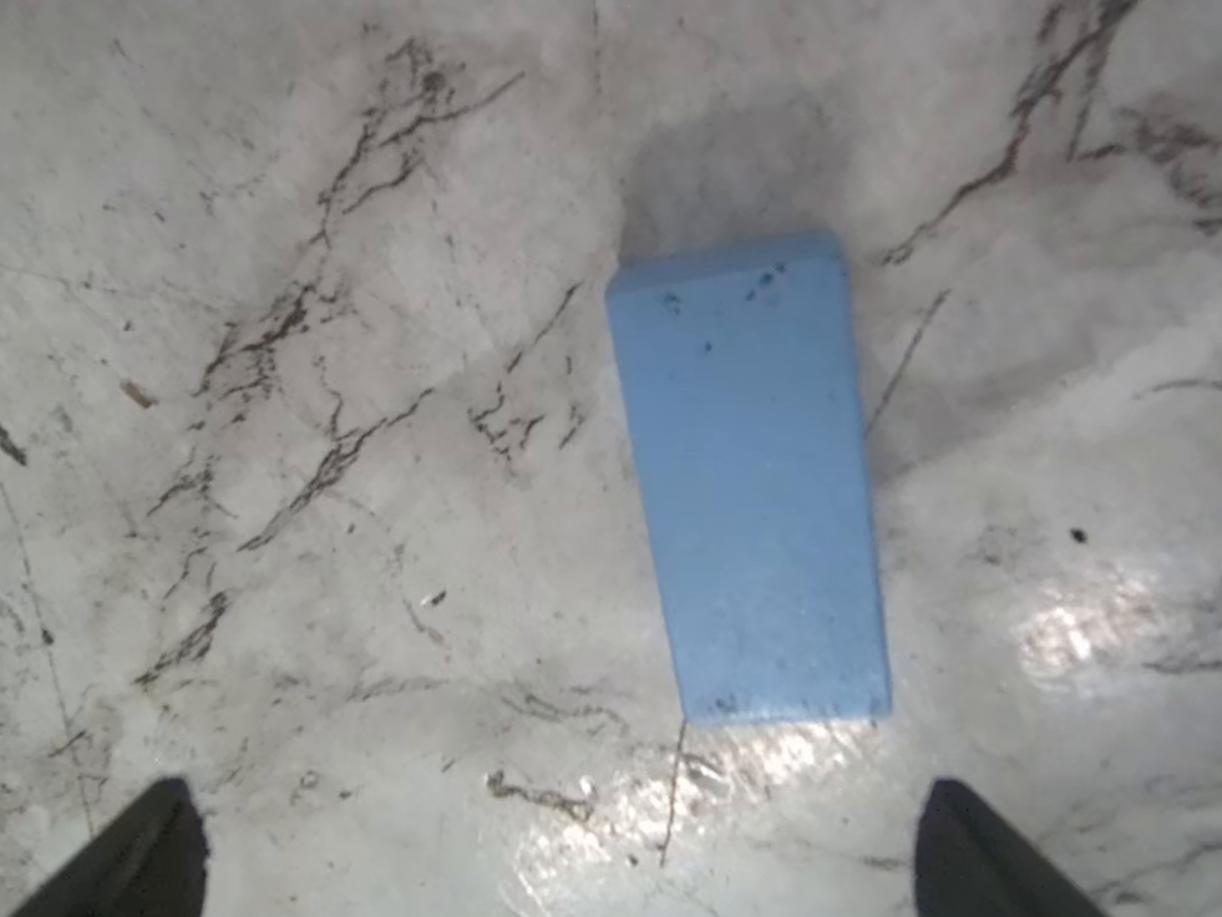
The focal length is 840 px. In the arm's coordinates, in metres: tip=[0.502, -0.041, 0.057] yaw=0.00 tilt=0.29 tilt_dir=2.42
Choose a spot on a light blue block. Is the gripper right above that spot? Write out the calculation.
Light blue block: at (735, 335)
Going straight down, the gripper lands at: (612, 617)
Error right in the picture ≈ 0.017 m
Error up in the picture ≈ 0.049 m
Picture right, in the arm's axes = (cos(yaw), sin(yaw)) = (cos(0.00), sin(0.00)) = (1.000, 0.000)
Picture up, in the arm's axes = (-sin(yaw), cos(yaw)) = (0.000, 1.000)
Move = error right · picture right + error up · picture up = 0.017 · (1.000, 0.000) + 0.049 · (0.000, 1.000) = (0.017, 0.049) m
Target = tip + move = (0.502, -0.041) + (0.017, 0.049) = (0.519, 0.008) m
Distance to move = √(0.017² + 0.049²) = 0.052 m
Lined up (within 0.02 m)? 0.052 ≥ 0.02, so no
